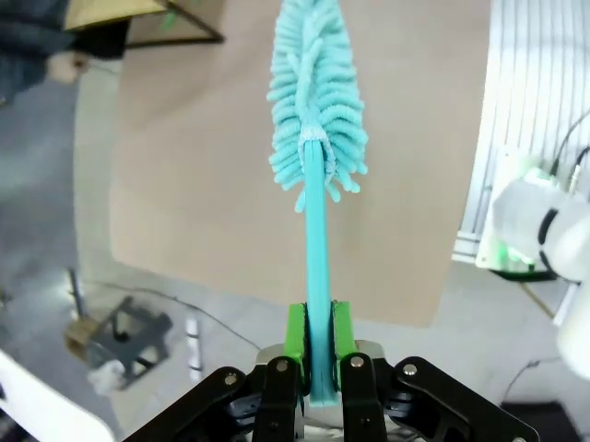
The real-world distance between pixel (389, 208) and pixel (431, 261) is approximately 107 millimetres.
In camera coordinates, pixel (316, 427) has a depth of 1669 millimetres.
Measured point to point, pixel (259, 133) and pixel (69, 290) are 2093 millimetres apart.
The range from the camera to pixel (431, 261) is 483 millimetres.
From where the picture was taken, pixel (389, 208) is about 476 millimetres away.
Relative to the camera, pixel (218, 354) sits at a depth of 1699 millimetres.
